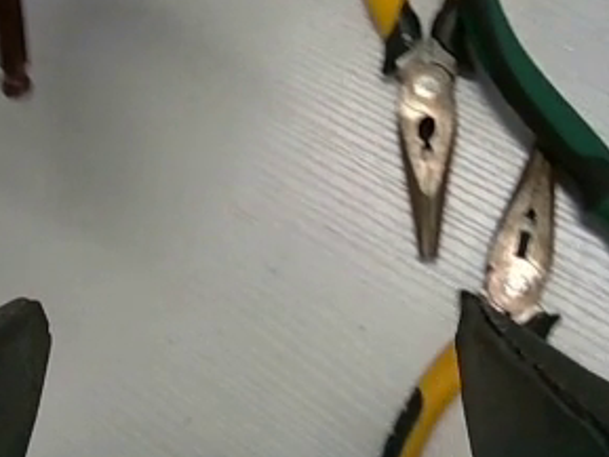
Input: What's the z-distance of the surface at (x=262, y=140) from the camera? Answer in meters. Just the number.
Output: 0.315
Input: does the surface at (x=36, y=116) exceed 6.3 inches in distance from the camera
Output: yes
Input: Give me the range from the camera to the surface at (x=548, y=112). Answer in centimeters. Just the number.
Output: 27.5
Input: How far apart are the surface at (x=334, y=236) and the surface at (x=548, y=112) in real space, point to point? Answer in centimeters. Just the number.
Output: 8.6
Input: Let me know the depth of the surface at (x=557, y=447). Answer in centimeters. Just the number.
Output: 9.9
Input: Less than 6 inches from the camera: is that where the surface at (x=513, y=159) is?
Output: no
